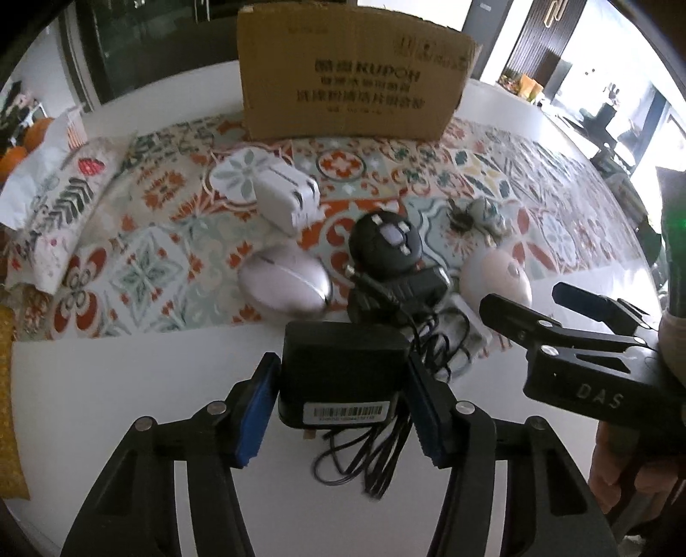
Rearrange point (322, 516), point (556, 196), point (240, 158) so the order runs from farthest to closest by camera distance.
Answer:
point (556, 196), point (240, 158), point (322, 516)

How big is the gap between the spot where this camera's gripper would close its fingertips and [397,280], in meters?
0.065

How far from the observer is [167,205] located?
0.204m

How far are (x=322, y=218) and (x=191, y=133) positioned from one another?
230 millimetres

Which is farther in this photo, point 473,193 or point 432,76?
point 473,193

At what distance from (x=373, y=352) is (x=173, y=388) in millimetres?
144

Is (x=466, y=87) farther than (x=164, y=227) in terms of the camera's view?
Yes

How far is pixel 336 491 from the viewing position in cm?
13.5

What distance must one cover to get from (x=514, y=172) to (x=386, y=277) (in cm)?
30.3

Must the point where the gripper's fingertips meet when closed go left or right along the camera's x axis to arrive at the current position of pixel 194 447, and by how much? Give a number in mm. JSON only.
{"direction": "left", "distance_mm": 40}

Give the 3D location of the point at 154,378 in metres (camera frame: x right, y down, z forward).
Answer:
(-0.134, 0.062, 0.148)

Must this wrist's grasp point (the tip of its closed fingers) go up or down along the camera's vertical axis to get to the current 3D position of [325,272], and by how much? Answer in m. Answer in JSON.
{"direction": "up", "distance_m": 0.047}

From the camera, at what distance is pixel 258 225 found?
0.674 ft

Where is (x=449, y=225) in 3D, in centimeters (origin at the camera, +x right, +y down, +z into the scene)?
(10.4, -6.3, 22.9)

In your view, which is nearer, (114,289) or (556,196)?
(114,289)

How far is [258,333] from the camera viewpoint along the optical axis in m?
0.172

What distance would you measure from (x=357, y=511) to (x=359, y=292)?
14.9 centimetres

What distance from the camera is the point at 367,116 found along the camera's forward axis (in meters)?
0.241

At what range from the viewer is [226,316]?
6.83 inches

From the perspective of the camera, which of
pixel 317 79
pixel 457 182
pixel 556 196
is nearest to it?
pixel 317 79

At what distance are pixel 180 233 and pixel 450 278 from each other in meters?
0.233

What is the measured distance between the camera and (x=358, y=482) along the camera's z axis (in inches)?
5.49

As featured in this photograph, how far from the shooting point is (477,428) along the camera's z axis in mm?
63

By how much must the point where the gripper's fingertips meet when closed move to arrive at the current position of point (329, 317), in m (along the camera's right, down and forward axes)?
(-0.007, -0.017, 0.051)

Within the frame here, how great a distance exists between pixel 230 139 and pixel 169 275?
17.9 cm

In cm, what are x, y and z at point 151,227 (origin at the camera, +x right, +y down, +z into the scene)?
(-17.5, -5.9, 19.3)

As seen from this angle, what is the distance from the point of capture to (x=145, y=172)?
0.729 feet
